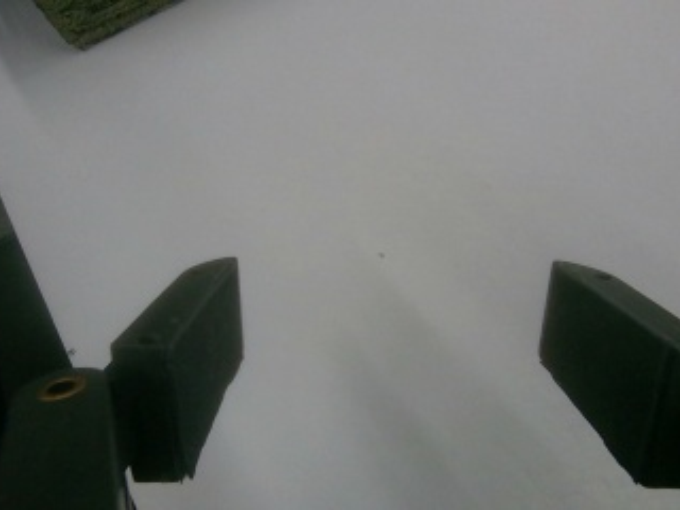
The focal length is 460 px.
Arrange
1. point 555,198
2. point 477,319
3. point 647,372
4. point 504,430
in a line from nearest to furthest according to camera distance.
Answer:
1. point 647,372
2. point 504,430
3. point 477,319
4. point 555,198

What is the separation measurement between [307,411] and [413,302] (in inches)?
2.38

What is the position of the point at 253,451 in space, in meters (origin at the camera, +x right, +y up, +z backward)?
(-0.031, -0.072, -0.169)

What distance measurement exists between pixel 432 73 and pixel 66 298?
0.734 ft

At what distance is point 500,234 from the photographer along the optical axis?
0.203 metres

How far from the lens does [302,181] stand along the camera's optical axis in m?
0.234

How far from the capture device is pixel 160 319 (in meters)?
0.076

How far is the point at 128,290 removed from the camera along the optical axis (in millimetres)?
213

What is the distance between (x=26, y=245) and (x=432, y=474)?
0.220 metres

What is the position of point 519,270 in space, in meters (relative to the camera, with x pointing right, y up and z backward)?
(0.076, -0.007, -0.193)

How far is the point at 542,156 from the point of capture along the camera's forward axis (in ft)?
0.731

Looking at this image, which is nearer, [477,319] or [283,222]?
[477,319]

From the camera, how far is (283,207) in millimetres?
227

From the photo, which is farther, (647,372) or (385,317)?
(385,317)

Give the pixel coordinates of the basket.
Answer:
(96, 18)

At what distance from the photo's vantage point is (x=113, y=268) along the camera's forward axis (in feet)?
0.724

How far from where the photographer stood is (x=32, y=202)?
0.250 metres

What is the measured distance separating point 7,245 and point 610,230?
43.2cm
